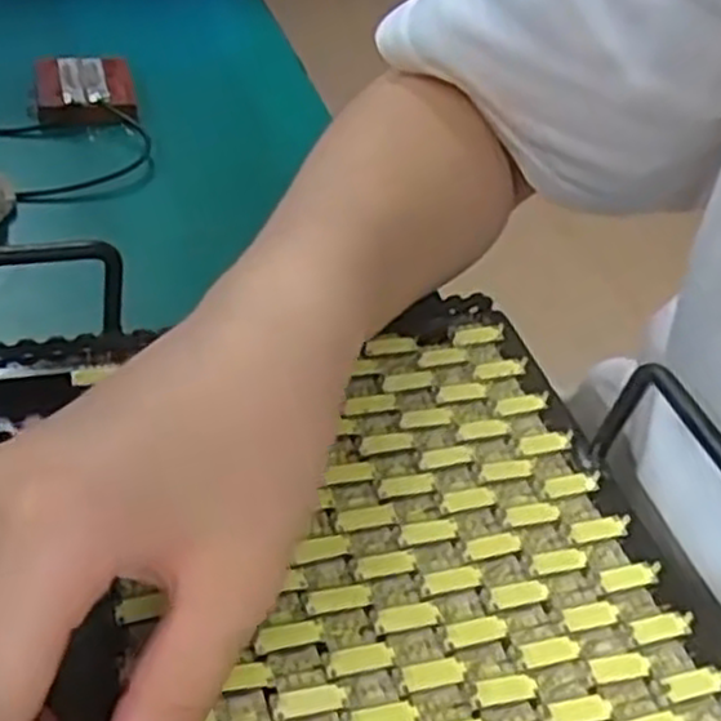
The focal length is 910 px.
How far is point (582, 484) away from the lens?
0.308 metres

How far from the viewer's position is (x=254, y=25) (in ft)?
2.025

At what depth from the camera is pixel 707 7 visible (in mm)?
275

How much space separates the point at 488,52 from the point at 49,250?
0.559 ft

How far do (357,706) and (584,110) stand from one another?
20.5 centimetres

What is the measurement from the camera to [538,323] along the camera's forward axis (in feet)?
2.000

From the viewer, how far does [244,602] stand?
20.6cm

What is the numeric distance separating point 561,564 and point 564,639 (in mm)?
25

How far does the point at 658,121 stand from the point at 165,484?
0.208 meters

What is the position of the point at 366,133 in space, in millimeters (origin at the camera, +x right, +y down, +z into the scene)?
(1, -89, 359)

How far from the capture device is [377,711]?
0.241m

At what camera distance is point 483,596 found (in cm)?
27.2

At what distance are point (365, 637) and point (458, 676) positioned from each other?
26 mm

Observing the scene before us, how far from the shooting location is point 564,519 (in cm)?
29.8

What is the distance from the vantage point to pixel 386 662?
25.1 centimetres

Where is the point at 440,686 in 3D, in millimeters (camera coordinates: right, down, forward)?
(19, 85, 250)

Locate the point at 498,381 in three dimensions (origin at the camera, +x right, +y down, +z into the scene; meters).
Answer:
(0.046, 0.007, 0.333)
